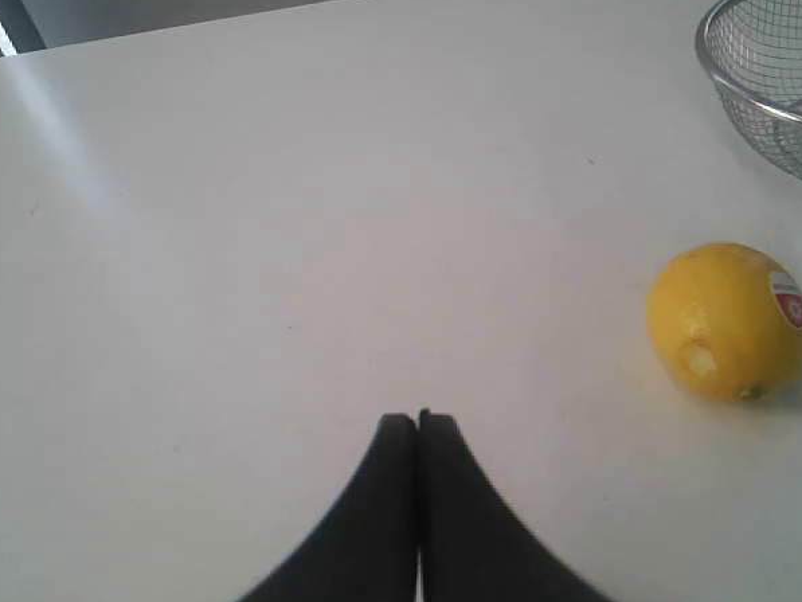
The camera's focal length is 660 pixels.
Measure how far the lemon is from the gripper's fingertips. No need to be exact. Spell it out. Six inches.
